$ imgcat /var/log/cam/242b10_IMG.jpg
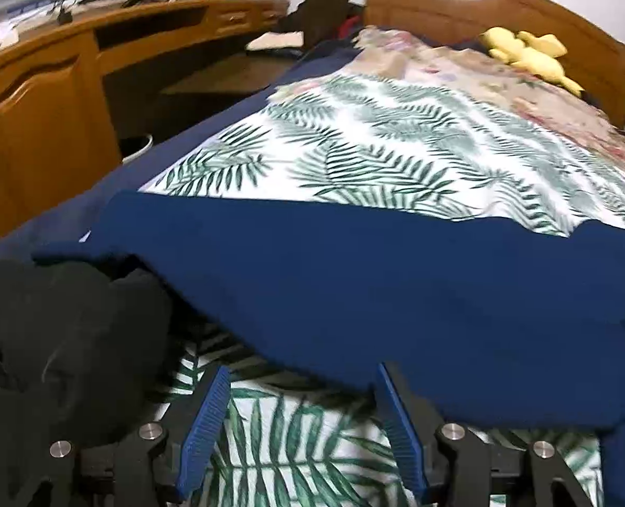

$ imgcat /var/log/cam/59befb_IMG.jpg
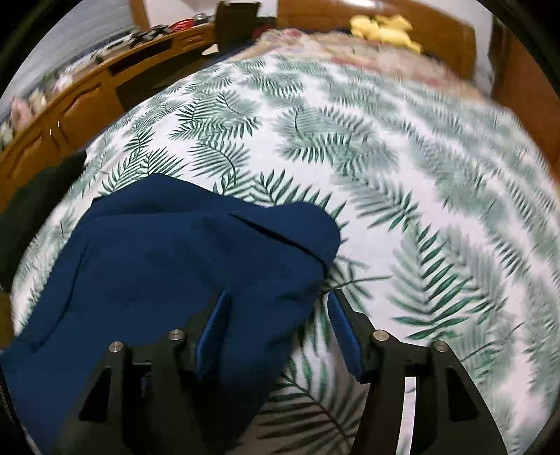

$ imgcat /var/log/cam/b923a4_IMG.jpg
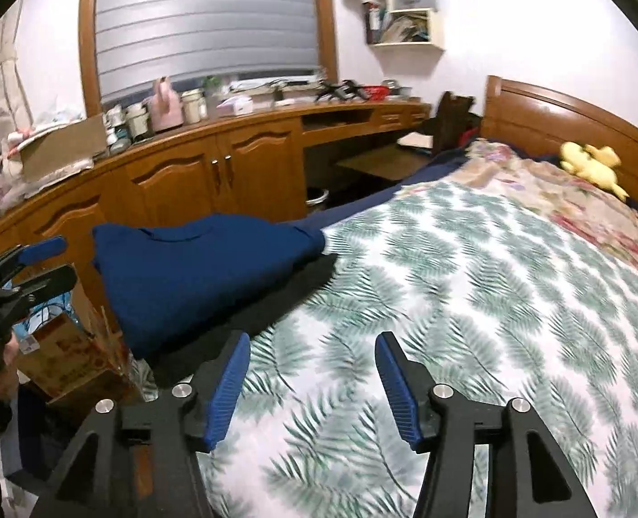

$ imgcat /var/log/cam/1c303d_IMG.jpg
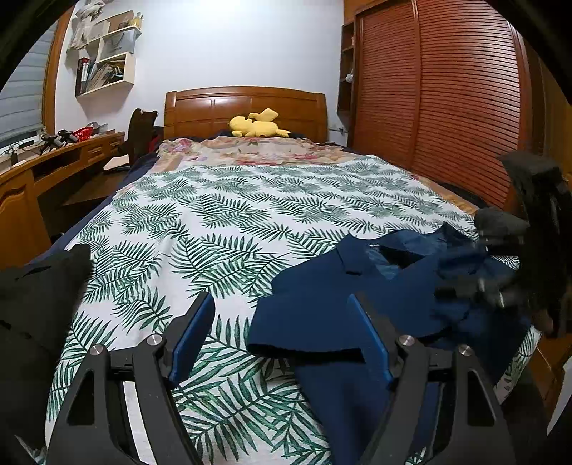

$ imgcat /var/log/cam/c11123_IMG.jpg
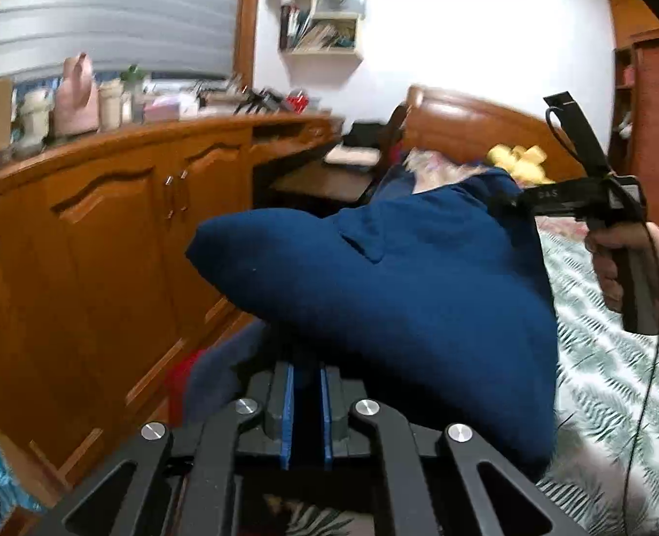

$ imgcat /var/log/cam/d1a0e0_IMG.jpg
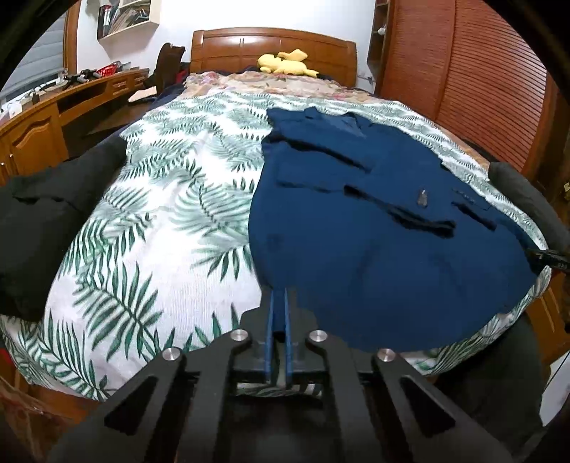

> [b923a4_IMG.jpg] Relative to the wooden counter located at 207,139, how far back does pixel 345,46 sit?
27.0 in
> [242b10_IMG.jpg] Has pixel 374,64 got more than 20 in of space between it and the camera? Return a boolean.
True
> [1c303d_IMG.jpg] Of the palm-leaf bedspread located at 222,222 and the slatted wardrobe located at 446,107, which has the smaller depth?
The palm-leaf bedspread
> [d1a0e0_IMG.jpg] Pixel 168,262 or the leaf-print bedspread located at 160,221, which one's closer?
Pixel 168,262
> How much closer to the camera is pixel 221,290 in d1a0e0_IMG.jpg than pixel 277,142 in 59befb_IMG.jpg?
6.0 in
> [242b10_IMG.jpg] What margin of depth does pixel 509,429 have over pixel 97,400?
0.8 in
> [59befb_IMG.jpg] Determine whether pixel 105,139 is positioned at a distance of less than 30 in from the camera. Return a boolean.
True
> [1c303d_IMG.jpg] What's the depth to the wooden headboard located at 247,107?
63.1 in
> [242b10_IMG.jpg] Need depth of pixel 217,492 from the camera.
3.5 in
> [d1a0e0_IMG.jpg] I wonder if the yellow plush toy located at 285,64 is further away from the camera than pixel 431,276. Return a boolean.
True
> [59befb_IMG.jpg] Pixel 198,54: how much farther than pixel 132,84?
12.4 in
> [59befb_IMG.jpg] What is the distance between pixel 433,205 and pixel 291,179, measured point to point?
6.8 in
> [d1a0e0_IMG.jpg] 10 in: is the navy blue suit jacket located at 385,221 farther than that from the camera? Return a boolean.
False
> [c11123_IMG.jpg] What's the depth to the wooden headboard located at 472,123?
65.8 in
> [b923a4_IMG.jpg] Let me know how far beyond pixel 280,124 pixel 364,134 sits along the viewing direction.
14.6 in
